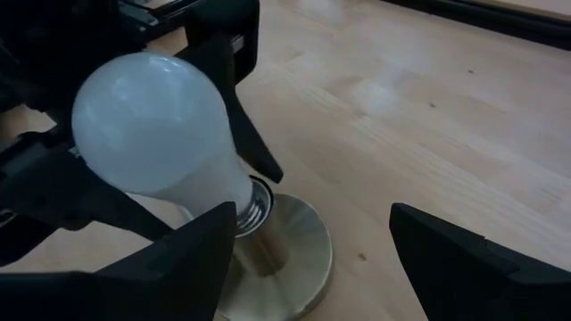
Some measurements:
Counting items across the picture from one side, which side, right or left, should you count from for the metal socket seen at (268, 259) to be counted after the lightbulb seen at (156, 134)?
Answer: left
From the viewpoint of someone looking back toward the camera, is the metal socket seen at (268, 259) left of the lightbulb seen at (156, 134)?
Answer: yes
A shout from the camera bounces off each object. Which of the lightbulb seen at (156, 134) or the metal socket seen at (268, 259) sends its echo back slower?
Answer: the metal socket
